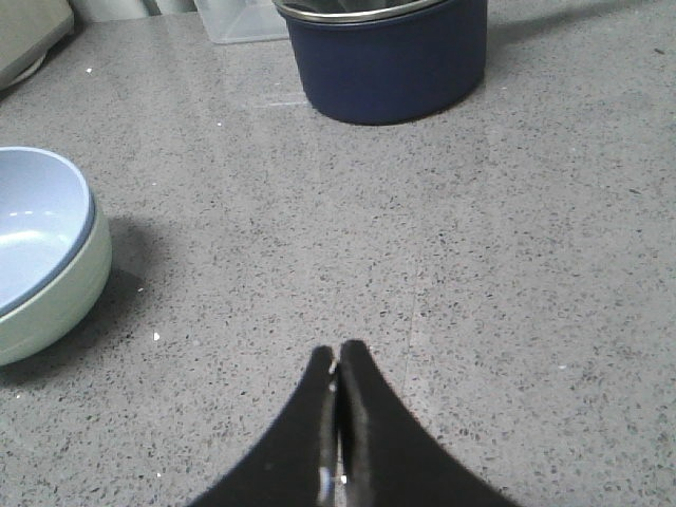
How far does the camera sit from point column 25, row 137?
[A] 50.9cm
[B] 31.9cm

A

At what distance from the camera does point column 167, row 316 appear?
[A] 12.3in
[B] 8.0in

A

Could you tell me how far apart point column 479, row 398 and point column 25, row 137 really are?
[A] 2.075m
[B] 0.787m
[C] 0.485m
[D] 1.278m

C

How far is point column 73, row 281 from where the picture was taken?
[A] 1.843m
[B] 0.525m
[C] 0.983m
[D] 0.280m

D

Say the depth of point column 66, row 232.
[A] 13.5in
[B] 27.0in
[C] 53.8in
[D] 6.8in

A

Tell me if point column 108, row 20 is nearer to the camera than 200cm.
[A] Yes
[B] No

A

